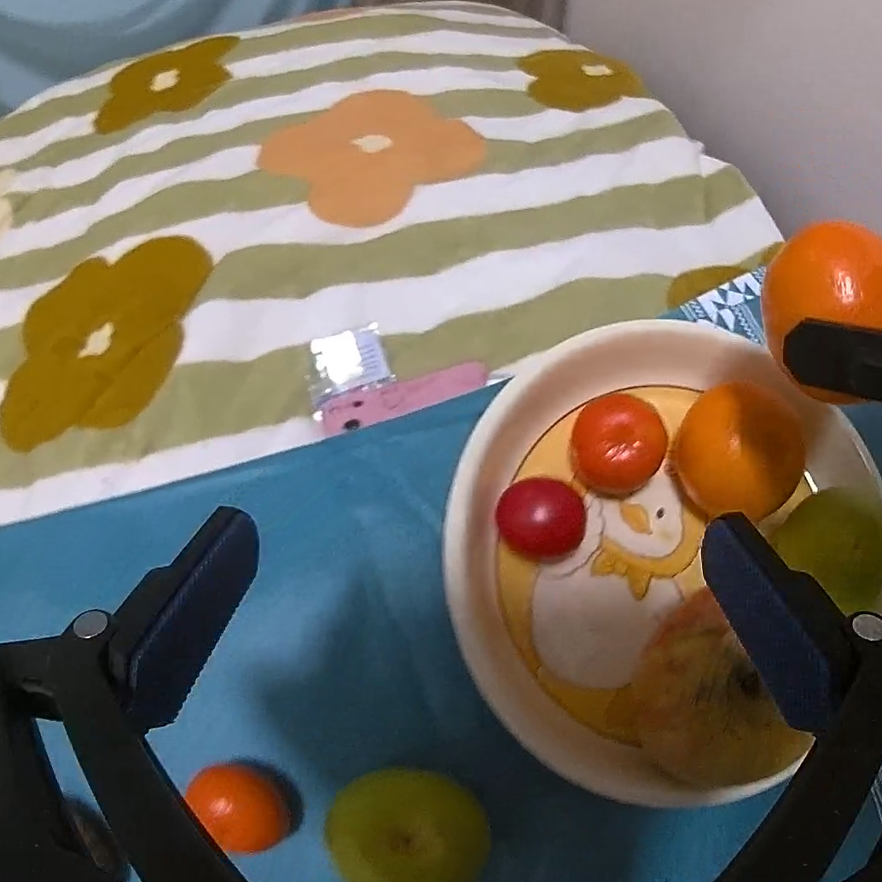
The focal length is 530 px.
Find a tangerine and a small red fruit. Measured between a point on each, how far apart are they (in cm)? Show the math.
Tangerine: pixel (618, 441), depth ≈ 19.1 cm
Small red fruit: pixel (538, 517), depth ≈ 17.5 cm
Difference in the image plane ≈ 4.0 cm
Depth difference = 19.1 − 17.5 = 1.6 cm
Distance = √(difference in the image plane² + depth difference²) = √(4.0² + 1.6²) = 4.3 cm
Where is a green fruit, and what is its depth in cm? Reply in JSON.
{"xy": [842, 542], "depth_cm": 15.3}
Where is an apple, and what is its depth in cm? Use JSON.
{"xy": [707, 694], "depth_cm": 11.6}
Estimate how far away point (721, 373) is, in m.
0.229
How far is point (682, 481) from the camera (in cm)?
19.8
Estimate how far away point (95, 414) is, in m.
0.389
